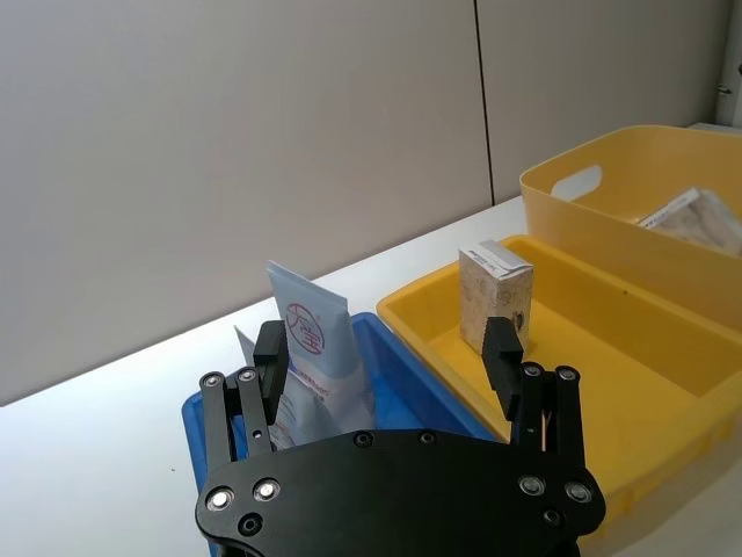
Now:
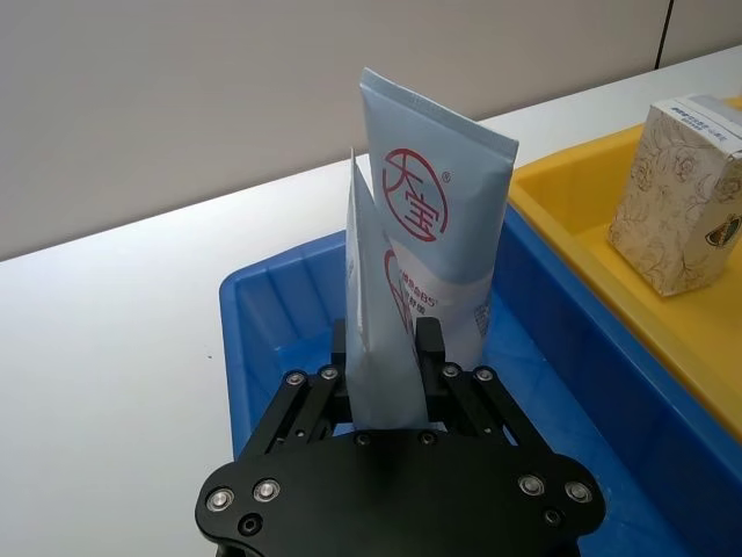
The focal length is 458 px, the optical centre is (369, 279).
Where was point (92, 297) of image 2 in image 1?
[64, 437]
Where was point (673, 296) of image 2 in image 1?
hidden
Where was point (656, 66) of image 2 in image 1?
[493, 203]
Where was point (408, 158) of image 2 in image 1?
[298, 308]
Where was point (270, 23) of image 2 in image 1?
[204, 210]
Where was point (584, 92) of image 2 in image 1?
[444, 227]
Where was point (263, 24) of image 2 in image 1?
[199, 212]
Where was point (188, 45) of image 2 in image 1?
[142, 231]
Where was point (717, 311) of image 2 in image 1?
hidden
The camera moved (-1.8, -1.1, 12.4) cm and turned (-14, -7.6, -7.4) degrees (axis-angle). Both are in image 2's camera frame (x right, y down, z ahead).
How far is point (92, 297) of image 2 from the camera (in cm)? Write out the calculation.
In image 1: (64, 437)
Lens distortion: small
Without the rotation = (64, 437) rotated by (14, 7.6, 7.4) degrees = (146, 281)
Disparity in x = 146 − 92 = 54 px
Pixels from centre = 146 − 369 = -223 px
Depth = (focal length × move right − pixels from centre × move ahead) / disparity = (458 × (-1.8) − (-223) × 12.4) / 54 = (-824.4 − (-2765.2)) / 54 = 1940.8 / 54 = 35.9 cm
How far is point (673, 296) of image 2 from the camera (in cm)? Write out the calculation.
In image 1: hidden, so can't triangulate
Estimated depth ≈ 28.4 cm
